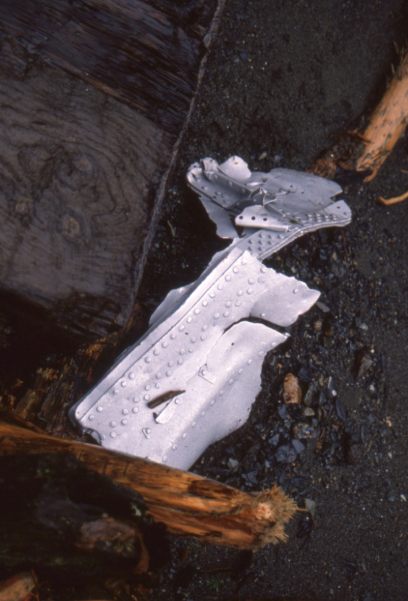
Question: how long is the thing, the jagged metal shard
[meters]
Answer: 0.420

